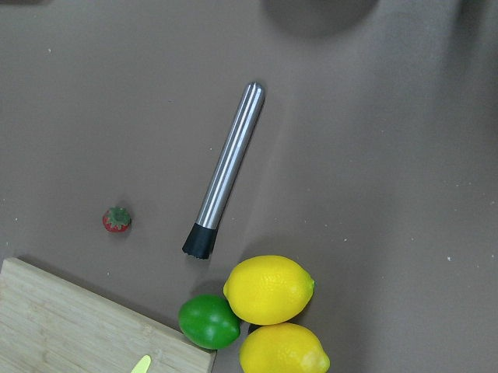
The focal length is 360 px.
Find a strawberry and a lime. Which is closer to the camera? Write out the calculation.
Strawberry: at (116, 220), depth ≈ 43.5 cm
Lime: at (208, 321), depth ≈ 36.7 cm
Comparison: 36.7 < 43.5
Closer to the camera: lime
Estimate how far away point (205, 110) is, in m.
0.44
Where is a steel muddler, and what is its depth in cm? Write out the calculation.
Location: (226, 171)
Edge pixels: (194, 256), (261, 85)
Apparent span = √((261 - 194)² + (256 - 85)²) = 184 px
Physical span ≈ 20.4 cm
Depth = focal length · physical span / apparent span = 360 · 20.4 / 184 = 39.9 cm
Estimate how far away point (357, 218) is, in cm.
37.3
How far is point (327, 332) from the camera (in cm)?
37.4
